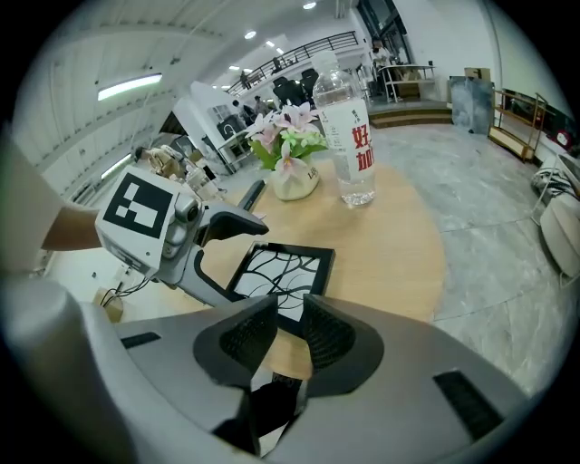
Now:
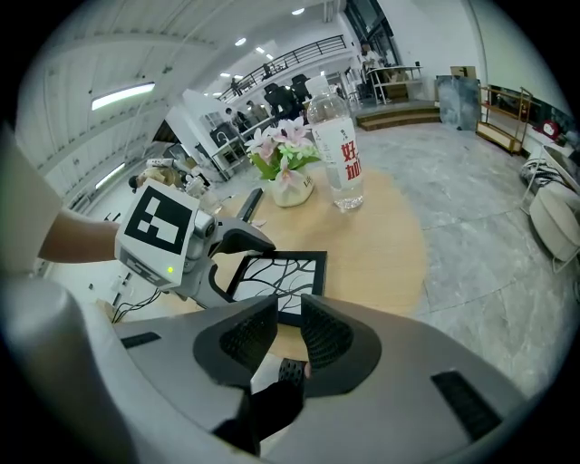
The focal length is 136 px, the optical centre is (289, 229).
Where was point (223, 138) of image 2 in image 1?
[230, 130]
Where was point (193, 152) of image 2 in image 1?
[200, 144]
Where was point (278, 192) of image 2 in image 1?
[279, 183]
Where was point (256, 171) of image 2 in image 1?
[259, 163]
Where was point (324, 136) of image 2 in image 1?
[333, 118]
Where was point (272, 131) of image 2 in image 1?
[274, 117]
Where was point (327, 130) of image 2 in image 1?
[336, 111]
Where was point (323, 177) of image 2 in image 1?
[330, 169]
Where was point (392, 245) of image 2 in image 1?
[407, 249]
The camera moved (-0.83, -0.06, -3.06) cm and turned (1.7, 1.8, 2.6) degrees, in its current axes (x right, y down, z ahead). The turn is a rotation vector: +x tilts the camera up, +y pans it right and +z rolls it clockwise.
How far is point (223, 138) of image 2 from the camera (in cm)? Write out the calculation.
In image 1: (230, 130)
Lens distortion: too large to triangulate
Depth by eye ≈ 291.5 cm
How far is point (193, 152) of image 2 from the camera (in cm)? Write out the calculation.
In image 1: (200, 144)
Lens distortion: too large to triangulate
Depth by eye ≈ 330.3 cm
